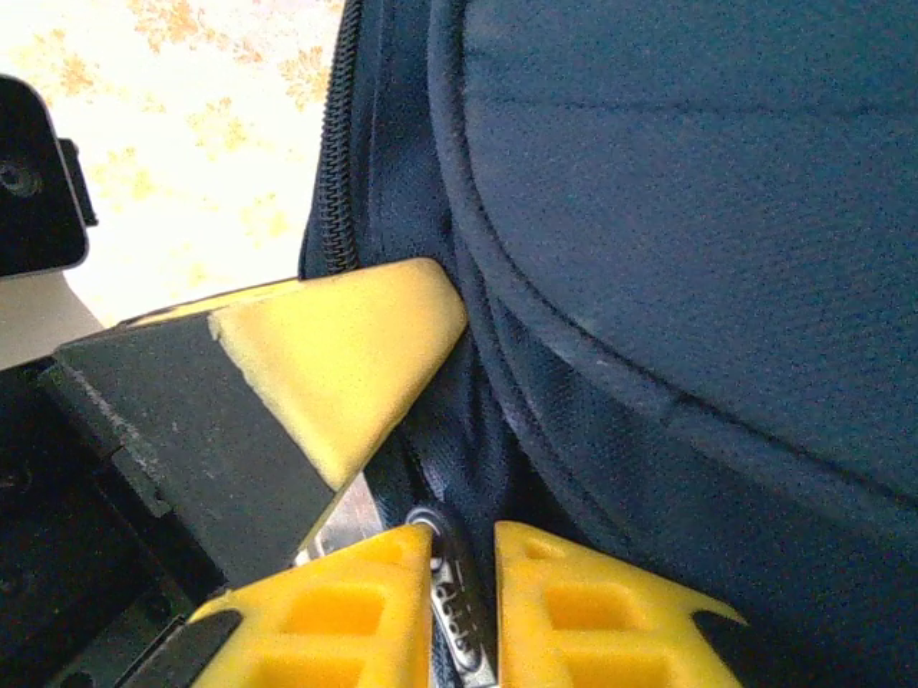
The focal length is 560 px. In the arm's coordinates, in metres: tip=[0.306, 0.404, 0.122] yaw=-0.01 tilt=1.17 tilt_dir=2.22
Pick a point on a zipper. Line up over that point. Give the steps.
Zipper: at (336, 214)
Spot straight below the gripper: (481, 550)
Error right in the image: about -0.008 m
Error up in the image: about 0.061 m
Image right, in the arm's axes = (cos(yaw), sin(yaw)) = (cos(-0.01), sin(-0.01)) = (1.000, -0.010)
Image up, in the arm's axes = (-sin(yaw), cos(yaw)) = (0.010, 1.000)
Move = error right * image right + error up * image up = -0.008 * (1.000, -0.010) + 0.061 * (0.010, 1.000) = (-0.007, 0.061) m
Target = tip + move = (0.306, 0.404) + (-0.007, 0.061) = (0.299, 0.465) m
Length of the move = sqrt((-0.007)^2 + 0.061^2) = 0.061 m
Lined up already (within 0.02 m)? 0.061 >= 0.02, so no
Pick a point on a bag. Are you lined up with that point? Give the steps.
Bag: at (661, 194)
Spot straight below the gripper: (481, 550)
Error right in the image: about 0.050 m
Error up in the image: about 0.038 m
Image right, in the arm's axes = (cos(yaw), sin(yaw)) = (cos(-0.01), sin(-0.01)) = (1.000, -0.010)
Image up, in the arm's axes = (-sin(yaw), cos(yaw)) = (0.010, 1.000)
Move = error right * image right + error up * image up = 0.050 * (1.000, -0.010) + 0.038 * (0.010, 1.000) = (0.050, 0.037) m
Target = tip + move = (0.306, 0.404) + (0.050, 0.037) = (0.356, 0.441) m
Length of the move = sqrt(0.050^2 + 0.037^2) = 0.062 m
Lined up (within 0.02 m)? 0.062 >= 0.02, so no
